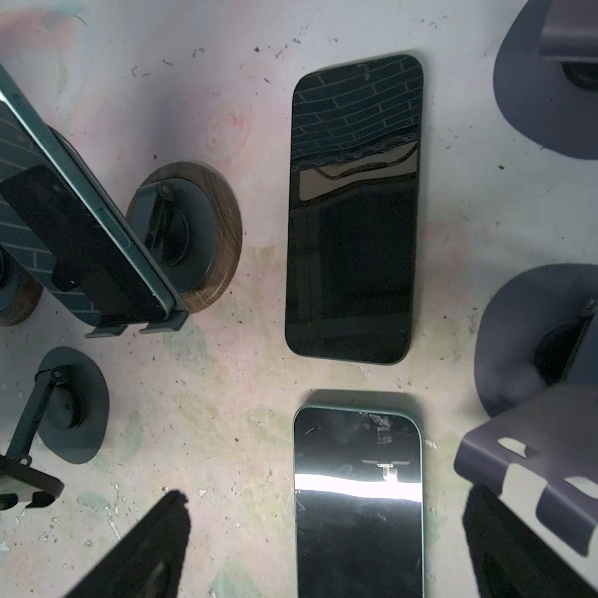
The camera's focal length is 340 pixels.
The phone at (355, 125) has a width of 7 centimetres.
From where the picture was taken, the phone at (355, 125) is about 18 centimetres away.
